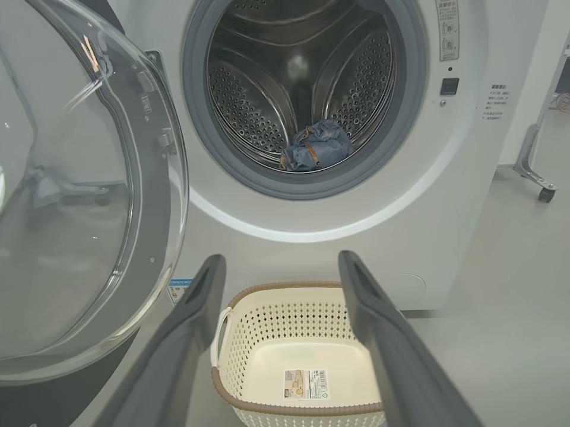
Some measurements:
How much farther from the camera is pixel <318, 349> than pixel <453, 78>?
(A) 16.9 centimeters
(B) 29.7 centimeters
(A) 16.9 centimeters
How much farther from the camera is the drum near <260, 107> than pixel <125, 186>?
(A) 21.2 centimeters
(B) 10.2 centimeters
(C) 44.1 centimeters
(C) 44.1 centimeters
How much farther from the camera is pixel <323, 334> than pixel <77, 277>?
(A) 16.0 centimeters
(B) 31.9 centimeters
(B) 31.9 centimeters
